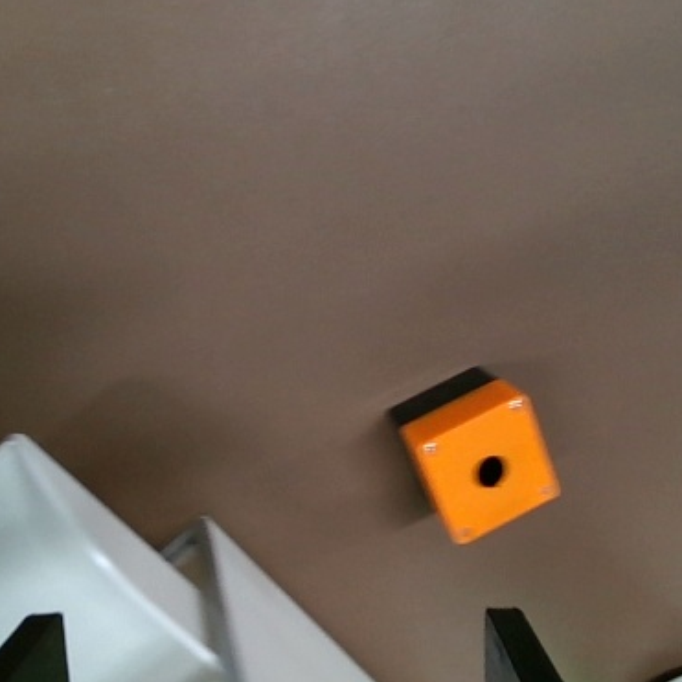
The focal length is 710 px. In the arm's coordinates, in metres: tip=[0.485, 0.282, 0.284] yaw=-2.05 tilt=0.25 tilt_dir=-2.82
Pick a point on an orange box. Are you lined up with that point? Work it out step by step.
Orange box: pixel (471, 434)
Going straight down, the gripper lands at: (212, 329)
Error right in the image ≈ 0.147 m
Error up in the image ≈ -0.060 m
Image right, in the arm's axes = (cos(yaw), sin(yaw)) = (cos(-2.05), sin(-2.05)) = (-0.461, -0.887)
Image up, in the arm's axes = (-sin(yaw), cos(yaw)) = (0.887, -0.461)
Move = error right × image right + error up × image up = 0.147 × (-0.461, -0.887) + (-0.060) × (0.887, -0.461) = (-0.121, -0.103) m
New position = tip + move = (0.485, 0.282) + (-0.121, -0.103) = (0.364, 0.179) m
Distance to move = √((-0.121)² + (-0.103)²) = 0.159 m
Lined up (within 0.02 m)? 0.159 ≥ 0.02, so no
